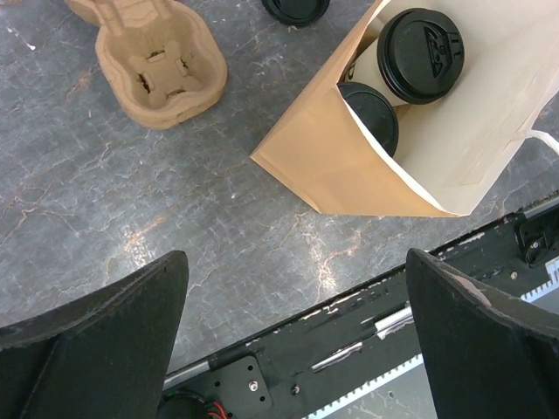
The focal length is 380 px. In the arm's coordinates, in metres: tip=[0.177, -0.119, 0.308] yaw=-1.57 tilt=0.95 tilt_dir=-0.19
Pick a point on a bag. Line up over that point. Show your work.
Bag: at (527, 37)
Spot straight below the gripper: (231, 238)
Error right in the picture ≈ 0.221 m
Error up in the picture ≈ 0.166 m
Picture right, in the arm's axes = (cos(yaw), sin(yaw)) = (cos(-1.57), sin(-1.57)) = (0.001, -1.000)
Picture up, in the arm's axes = (-sin(yaw), cos(yaw)) = (1.000, 0.001)
Move = error right · picture right + error up · picture up = 0.221 · (0.001, -1.000) + 0.166 · (1.000, 0.001) = (0.166, -0.221) m
Goal = tip + move = (0.177, -0.119) + (0.166, -0.221) = (0.343, -0.340) m
Distance to move = √(0.166² + (-0.221)²) = 0.276 m
Lined up to begin with (within 0.02 m)? 0.276 ≥ 0.02, so no
